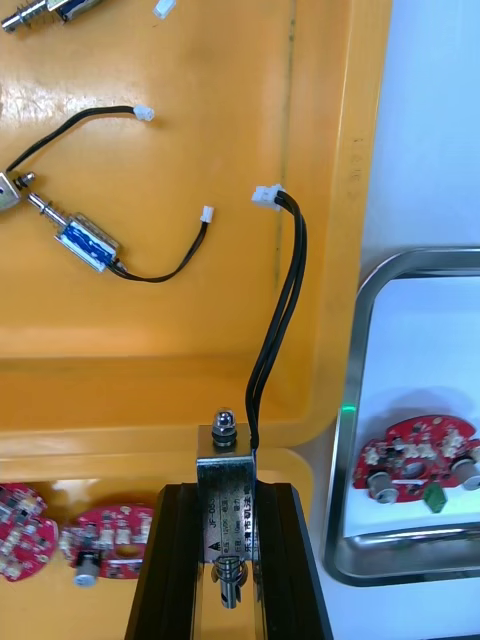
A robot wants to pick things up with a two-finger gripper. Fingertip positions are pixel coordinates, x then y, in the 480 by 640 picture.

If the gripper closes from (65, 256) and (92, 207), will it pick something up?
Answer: Yes

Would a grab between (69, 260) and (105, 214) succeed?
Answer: Yes

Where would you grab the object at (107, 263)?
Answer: [[66, 265], [110, 210]]

